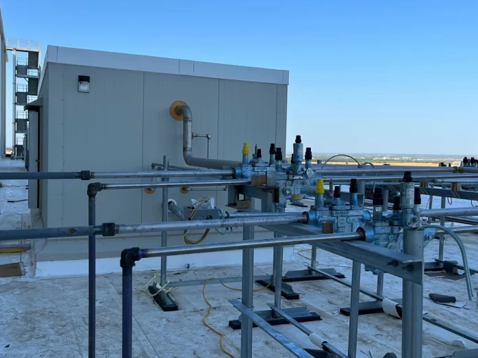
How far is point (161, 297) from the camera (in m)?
4.875
